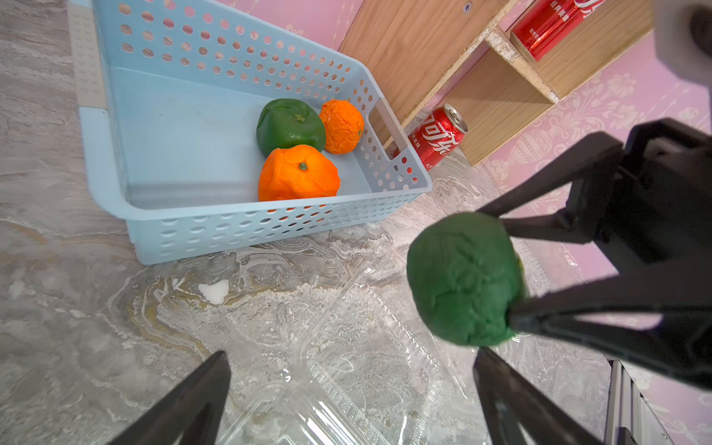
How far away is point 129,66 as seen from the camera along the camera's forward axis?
0.784 ft

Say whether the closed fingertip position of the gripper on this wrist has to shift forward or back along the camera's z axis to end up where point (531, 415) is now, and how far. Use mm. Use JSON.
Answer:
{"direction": "back", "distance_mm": 29}

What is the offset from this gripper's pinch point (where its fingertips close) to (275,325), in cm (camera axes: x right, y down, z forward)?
(-6.6, 3.4, 11.6)

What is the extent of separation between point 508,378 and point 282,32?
330 millimetres

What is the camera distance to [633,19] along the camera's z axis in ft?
1.46

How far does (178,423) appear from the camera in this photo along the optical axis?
0.220 feet

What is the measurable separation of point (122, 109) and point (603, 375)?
34.90 inches

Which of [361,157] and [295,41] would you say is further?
[361,157]

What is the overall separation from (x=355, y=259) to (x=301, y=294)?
80 millimetres

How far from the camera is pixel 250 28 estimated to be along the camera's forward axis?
25.5 centimetres

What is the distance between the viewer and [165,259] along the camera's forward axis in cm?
17.9

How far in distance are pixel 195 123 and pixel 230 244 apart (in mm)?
138

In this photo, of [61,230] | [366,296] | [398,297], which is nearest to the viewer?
[61,230]

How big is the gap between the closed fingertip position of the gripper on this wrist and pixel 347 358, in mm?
155

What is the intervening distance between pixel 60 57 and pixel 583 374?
84.8cm

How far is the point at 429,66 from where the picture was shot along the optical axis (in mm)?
325

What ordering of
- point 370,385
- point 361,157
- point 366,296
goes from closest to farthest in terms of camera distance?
point 370,385
point 366,296
point 361,157

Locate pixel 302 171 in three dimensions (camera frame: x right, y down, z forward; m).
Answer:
(-0.046, -0.041, 0.226)

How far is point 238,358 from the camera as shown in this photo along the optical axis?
7.31 inches

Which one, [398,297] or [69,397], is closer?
[69,397]

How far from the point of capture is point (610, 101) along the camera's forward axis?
0.58m

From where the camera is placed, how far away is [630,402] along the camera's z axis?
534 millimetres

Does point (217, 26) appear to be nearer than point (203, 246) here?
No

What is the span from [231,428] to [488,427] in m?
0.16

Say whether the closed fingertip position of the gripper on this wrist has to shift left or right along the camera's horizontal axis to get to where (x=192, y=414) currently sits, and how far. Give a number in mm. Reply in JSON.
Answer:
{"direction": "left", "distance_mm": 47}

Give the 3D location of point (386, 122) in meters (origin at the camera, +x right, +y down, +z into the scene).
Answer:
(0.045, -0.122, 0.340)

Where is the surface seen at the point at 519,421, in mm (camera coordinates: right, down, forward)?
(48, 54, 71)
